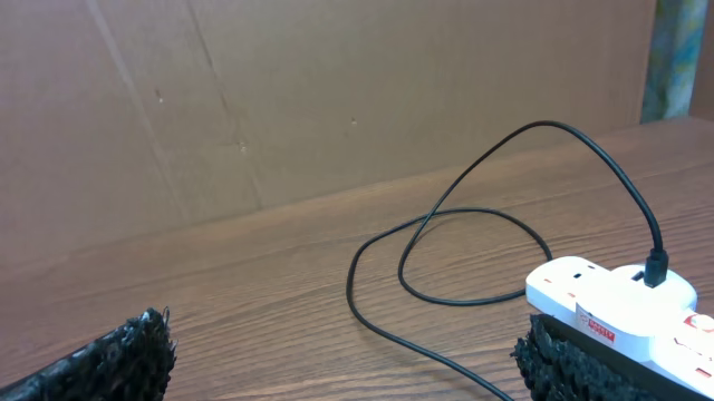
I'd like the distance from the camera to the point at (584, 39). I'd say 22.3 in.
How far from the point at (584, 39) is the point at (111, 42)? 28.9 in
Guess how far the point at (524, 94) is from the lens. Roughly 23.5 in.
